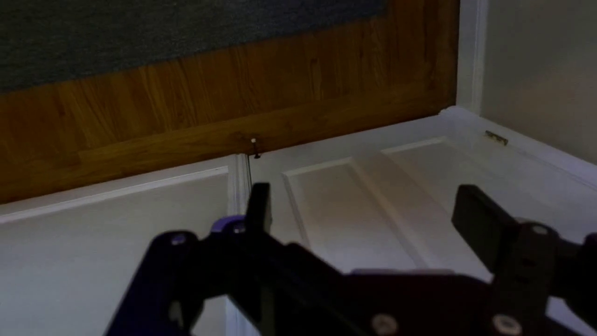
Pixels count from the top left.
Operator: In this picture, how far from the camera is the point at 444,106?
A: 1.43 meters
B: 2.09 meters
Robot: A
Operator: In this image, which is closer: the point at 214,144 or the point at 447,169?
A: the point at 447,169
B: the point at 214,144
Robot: A
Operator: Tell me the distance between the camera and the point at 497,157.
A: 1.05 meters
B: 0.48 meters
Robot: A
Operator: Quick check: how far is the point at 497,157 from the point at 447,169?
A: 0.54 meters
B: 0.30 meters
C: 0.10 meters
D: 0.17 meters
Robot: D
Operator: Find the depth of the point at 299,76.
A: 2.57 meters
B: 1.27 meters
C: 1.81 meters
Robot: B
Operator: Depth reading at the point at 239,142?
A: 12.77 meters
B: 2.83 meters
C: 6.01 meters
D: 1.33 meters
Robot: D
